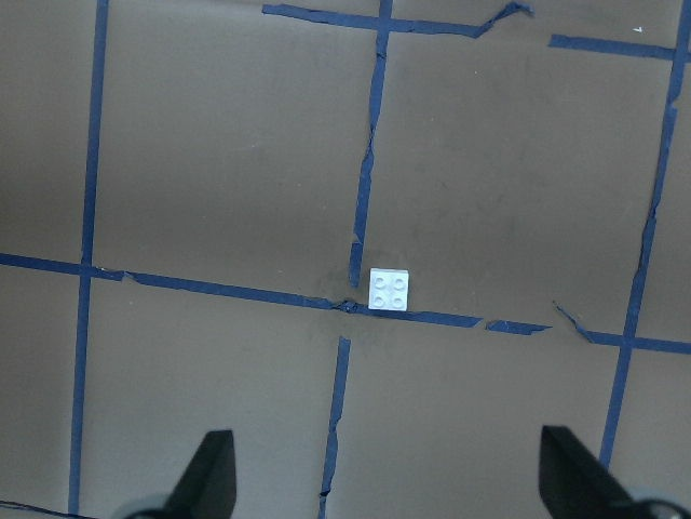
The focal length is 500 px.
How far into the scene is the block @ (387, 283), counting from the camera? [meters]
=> I'd estimate 0.415 m.
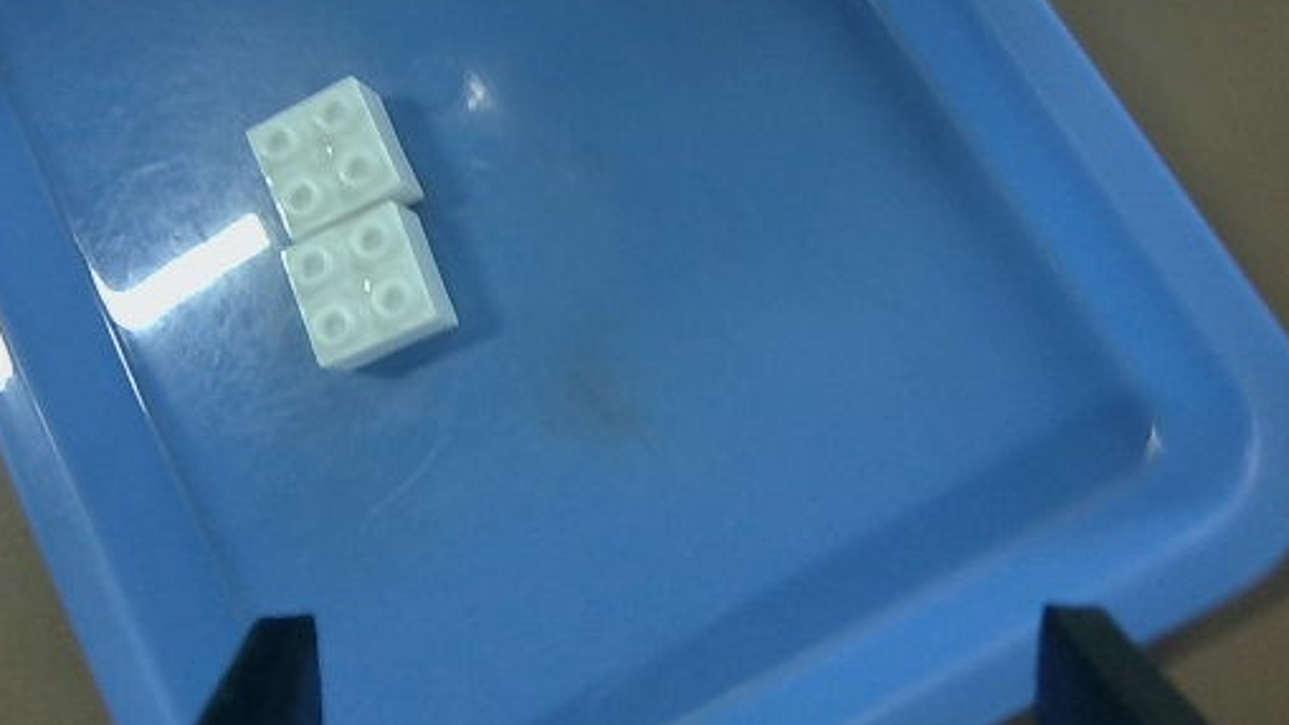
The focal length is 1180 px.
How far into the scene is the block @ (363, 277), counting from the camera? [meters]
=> I'd estimate 0.288 m.
